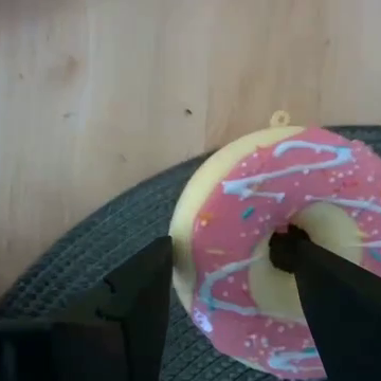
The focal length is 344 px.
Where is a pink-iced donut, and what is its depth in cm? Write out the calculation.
Pixel: (310, 201)
Endpoints: (201, 330), (380, 157)
Size in the image = sqrt((380 - 201)**2 + (330 - 157)**2) = 249 px
Physical size ~ 7.9 cm
Depth = focal length * physical size / size in the image = 344 * 7.9 / 249 = 10.9 cm
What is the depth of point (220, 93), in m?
0.138
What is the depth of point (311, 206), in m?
0.107
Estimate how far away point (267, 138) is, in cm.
10.8
